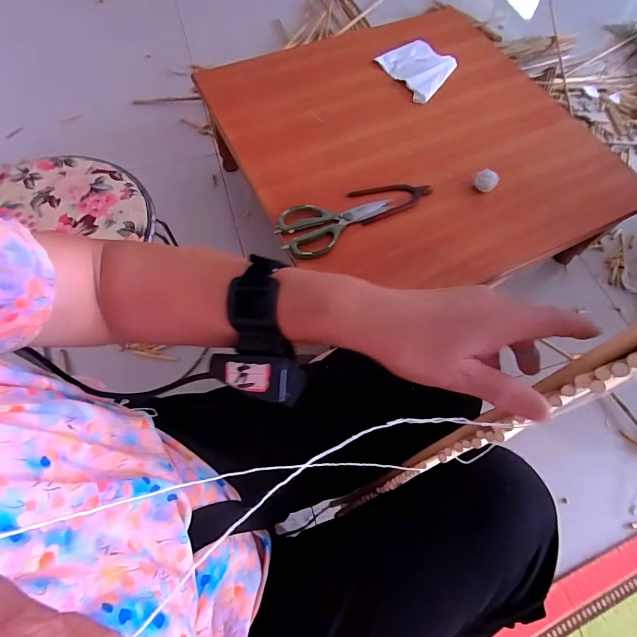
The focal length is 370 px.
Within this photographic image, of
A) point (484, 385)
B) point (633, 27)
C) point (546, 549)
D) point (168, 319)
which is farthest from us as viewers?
point (633, 27)

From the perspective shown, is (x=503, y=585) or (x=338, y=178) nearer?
(x=503, y=585)

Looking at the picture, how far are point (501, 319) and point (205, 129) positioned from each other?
1057 millimetres

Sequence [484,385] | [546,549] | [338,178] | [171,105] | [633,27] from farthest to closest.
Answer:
[633,27] → [171,105] → [338,178] → [546,549] → [484,385]

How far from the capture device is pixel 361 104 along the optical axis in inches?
30.81

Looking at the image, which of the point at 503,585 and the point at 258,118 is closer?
the point at 503,585

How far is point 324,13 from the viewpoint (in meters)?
1.29

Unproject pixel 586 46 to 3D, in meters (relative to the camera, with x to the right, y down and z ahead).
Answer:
(0.919, -0.934, 1.281)

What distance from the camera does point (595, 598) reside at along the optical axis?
605 millimetres

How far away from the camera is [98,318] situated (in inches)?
11.22

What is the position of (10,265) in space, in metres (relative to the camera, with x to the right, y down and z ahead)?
(-0.177, -0.031, 0.214)

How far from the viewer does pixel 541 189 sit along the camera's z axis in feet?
2.30

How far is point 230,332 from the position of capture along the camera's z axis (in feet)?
0.89

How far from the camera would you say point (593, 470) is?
0.70 metres

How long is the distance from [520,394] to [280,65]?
87.3 cm

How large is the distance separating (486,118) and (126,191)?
0.72 meters

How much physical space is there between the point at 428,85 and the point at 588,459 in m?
0.82

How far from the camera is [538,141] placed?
74.5cm

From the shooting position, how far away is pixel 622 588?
2.007 feet

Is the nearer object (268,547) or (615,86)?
(268,547)

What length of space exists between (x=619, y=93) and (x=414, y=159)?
0.98 m

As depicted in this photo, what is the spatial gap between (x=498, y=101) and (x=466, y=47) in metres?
0.17

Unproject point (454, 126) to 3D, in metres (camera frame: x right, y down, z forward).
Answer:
(0.276, -0.391, 0.760)
